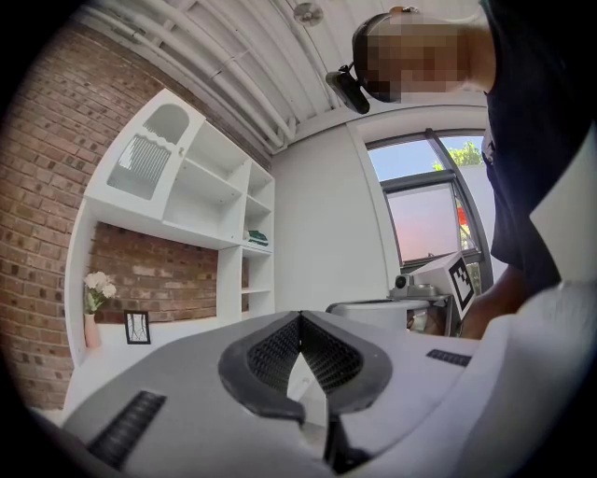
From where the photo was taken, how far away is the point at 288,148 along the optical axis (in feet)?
5.66

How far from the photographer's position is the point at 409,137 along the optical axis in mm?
1320

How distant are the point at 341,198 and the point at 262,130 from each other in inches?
44.54

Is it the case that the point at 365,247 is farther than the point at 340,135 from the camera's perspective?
No

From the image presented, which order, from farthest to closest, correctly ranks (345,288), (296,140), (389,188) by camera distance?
(296,140) → (389,188) → (345,288)

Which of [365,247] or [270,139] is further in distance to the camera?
[270,139]

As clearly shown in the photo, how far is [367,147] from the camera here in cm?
154.6

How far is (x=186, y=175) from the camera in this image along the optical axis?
0.61 meters

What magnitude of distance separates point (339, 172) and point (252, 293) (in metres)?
1.35

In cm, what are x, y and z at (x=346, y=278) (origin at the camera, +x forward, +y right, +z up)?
(101.0, 35.6, -30.5)

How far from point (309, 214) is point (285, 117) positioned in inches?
55.56

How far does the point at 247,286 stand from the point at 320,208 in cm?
91.4

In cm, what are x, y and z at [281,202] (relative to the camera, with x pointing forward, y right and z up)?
(148.7, -19.5, 39.2)

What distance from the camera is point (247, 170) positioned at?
0.92m

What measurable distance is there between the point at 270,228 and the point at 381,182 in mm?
1240

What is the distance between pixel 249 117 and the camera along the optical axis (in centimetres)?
118.4

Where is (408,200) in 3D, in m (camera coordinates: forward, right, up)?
(1.246, 1.148, 0.403)

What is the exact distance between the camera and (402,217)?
48.45 inches

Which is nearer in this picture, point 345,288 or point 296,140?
point 345,288

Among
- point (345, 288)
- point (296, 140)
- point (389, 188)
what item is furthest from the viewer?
point (296, 140)

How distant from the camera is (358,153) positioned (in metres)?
1.24

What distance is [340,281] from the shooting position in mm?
1021

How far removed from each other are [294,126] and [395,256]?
1788mm
